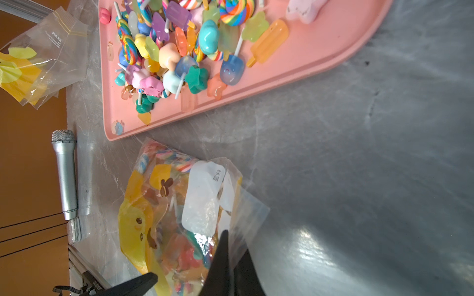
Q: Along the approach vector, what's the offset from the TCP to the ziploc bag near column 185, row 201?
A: 1.7 inches
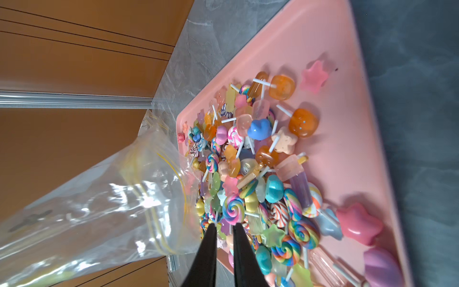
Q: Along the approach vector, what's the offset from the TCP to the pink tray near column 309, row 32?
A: 3.6 inches
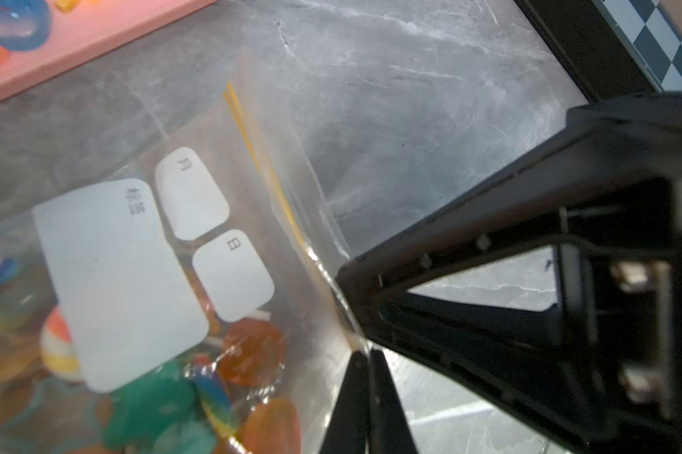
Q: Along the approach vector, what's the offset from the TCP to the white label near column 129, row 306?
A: 0.2 inches
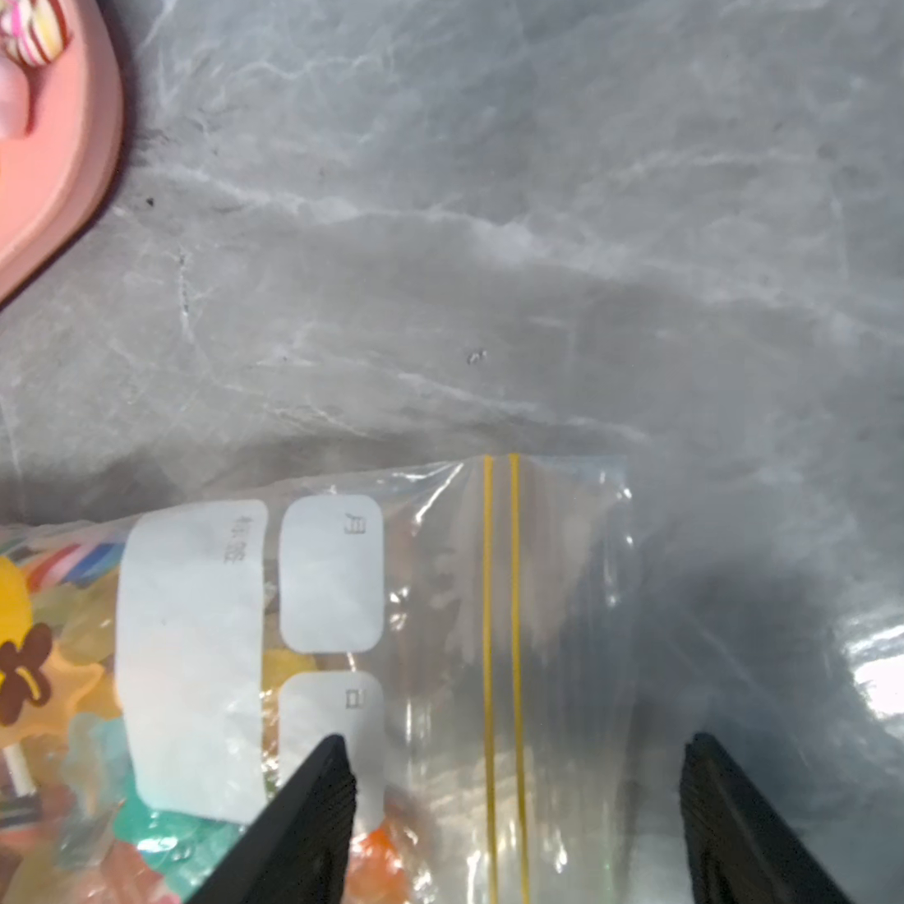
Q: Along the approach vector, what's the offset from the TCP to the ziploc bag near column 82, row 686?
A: 0.5 inches
